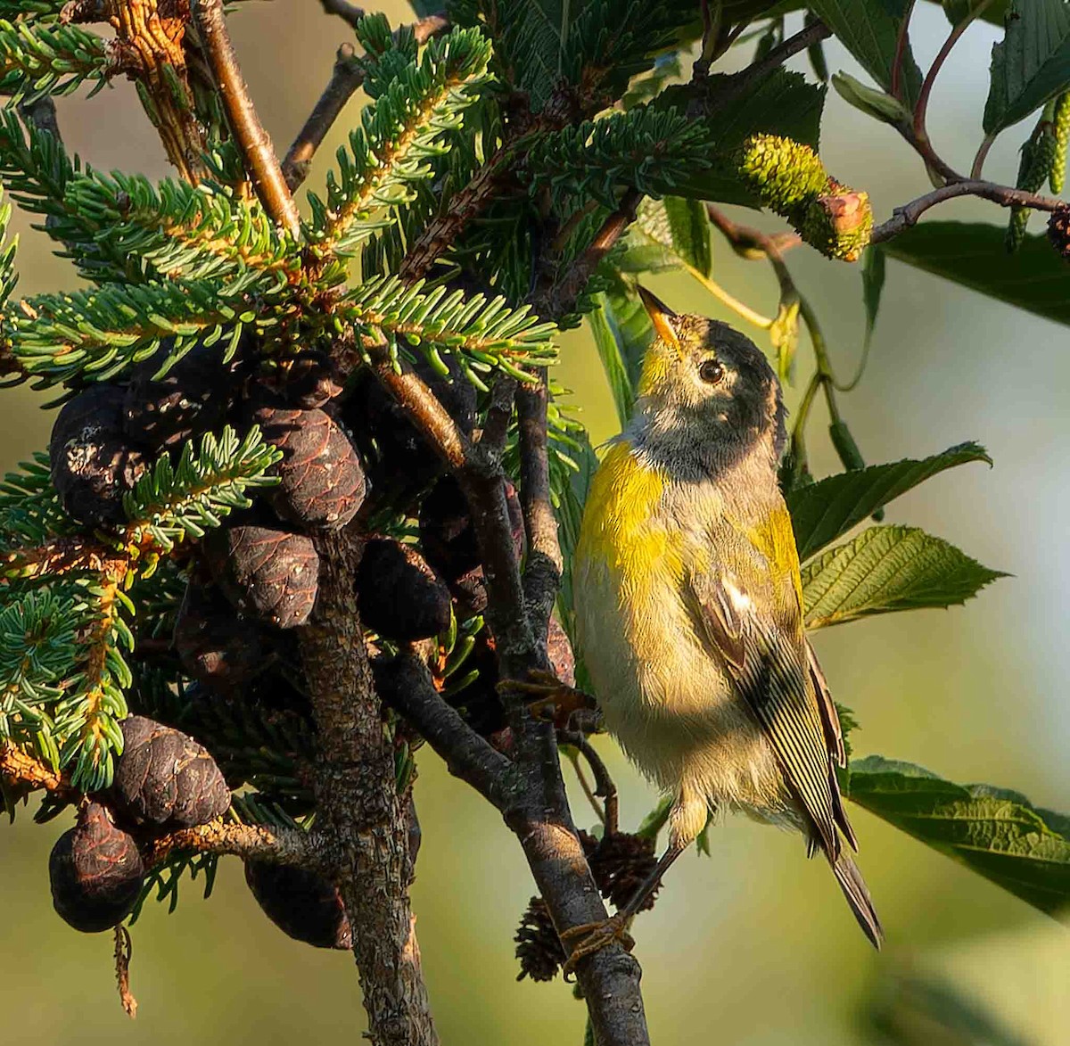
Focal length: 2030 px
How far from the camera would you say the small dried cone at [93, 457] is? I need it in m. Use a full sentence. The small dried cone at [93, 457] appears at a camera distance of 0.346 metres.
In three-dimensional space, how far apart are the small dried cone at [93, 457] and pixel [631, 860]? I need it in m. Use a full sentence. A straight line from the small dried cone at [93, 457] to pixel [631, 860] would be 0.167 metres long.
how far away is pixel [691, 102] from the camera in this shot
I need it in m. Tell me briefly. The z-distance from the camera to pixel [691, 102] is 0.390 metres.
Pixel [381, 583] to pixel [691, 102], how far? I need it in m. Use a full sentence. The direct distance between pixel [381, 583] and pixel [691, 102] works out to 0.110 metres.
Can you tell how far pixel [333, 457] is from the camera? I need it in m. Tell me briefly. From the lens, pixel [333, 457] is about 0.351 metres away.
How far off is pixel [381, 583] from whoever took this picture? I need it in m. Tell me briefly. In camera coordinates, pixel [381, 583] has a depth of 0.381 metres.
